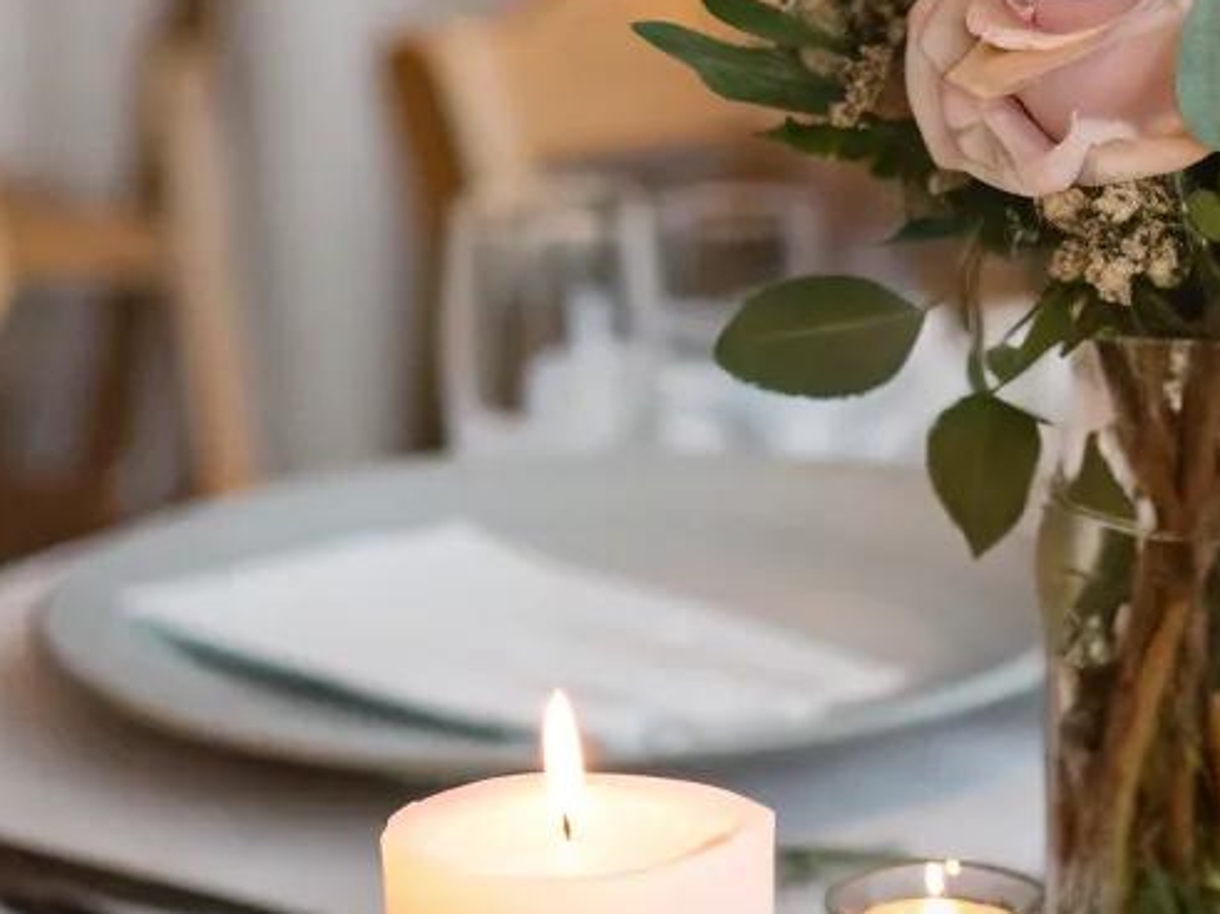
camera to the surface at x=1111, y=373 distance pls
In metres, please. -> 1.57
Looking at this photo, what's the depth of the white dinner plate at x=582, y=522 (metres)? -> 2.10
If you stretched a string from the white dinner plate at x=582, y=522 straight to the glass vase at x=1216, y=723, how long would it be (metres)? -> 0.55
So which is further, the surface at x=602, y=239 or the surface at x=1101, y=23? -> surface at x=602, y=239
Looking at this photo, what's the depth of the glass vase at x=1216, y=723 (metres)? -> 1.58
